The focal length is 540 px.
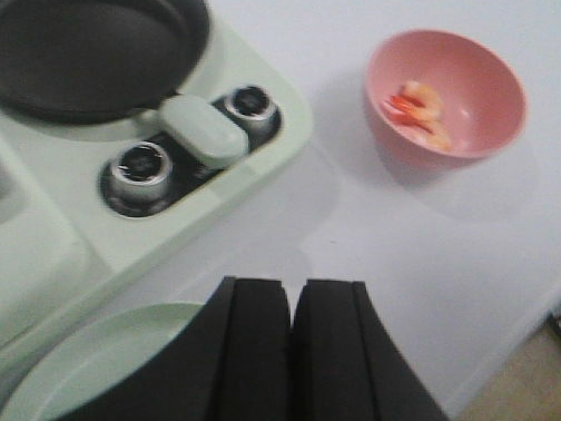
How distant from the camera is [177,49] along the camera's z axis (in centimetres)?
39.1

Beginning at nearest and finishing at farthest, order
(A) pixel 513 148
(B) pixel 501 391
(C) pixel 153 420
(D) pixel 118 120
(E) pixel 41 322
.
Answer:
1. (C) pixel 153 420
2. (E) pixel 41 322
3. (D) pixel 118 120
4. (A) pixel 513 148
5. (B) pixel 501 391

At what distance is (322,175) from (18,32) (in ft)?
0.80

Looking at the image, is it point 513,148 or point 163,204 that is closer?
point 163,204

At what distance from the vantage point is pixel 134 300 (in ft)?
1.20

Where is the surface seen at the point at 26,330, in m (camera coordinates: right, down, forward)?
(-0.132, 0.062, 0.291)

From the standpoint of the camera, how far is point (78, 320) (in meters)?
0.32

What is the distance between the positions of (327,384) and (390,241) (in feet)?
1.14

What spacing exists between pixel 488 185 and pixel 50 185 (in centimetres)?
34.0

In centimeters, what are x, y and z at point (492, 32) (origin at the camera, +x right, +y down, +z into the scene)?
(22.2, -18.6, 56.4)

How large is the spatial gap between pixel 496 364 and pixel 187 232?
0.766ft

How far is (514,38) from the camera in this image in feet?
1.85

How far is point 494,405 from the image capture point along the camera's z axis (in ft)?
3.94

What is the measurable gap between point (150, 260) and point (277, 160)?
0.10 m

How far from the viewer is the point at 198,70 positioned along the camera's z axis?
0.40m

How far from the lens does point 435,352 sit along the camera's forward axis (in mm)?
380

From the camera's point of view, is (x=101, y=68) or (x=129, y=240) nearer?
(x=129, y=240)

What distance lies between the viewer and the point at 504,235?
0.44 m

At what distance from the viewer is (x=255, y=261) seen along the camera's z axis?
394 millimetres

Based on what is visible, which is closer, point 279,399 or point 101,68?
point 279,399

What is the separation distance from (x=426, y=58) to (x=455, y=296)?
0.21 metres

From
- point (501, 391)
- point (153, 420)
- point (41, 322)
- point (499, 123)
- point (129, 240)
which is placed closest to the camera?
point (153, 420)

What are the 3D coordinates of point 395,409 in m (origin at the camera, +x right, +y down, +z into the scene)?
(0.016, 0.027, 0.076)
